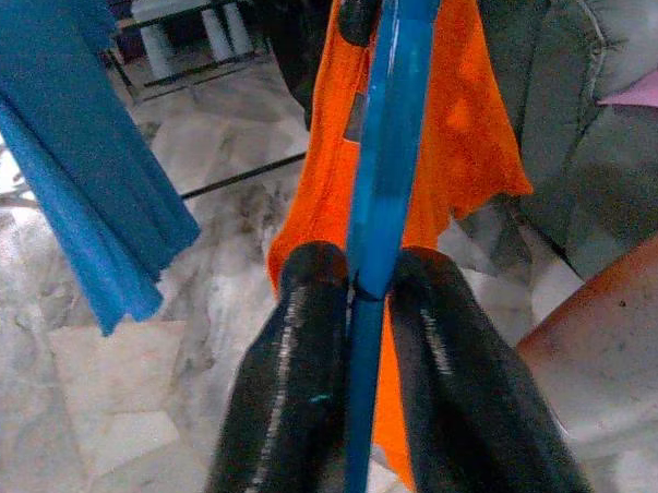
Depth to the blue bar at [375, 202], please. Give it in inches.
3.2 inches
Distance from camera to pixel [597, 472] minus distance to pixel [418, 103]: what is it in inches?
24.7 inches
What distance separates pixel [130, 227] from the camera in inches?
31.2 inches
what is distance of pixel [432, 358] to the camera
Give it in inches.
2.7 inches
Looking at this photo, what's the depth of pixel [408, 298] in inches?
3.3 inches
How far off is pixel [657, 60] from whoever took this picture in inches?
24.8 inches
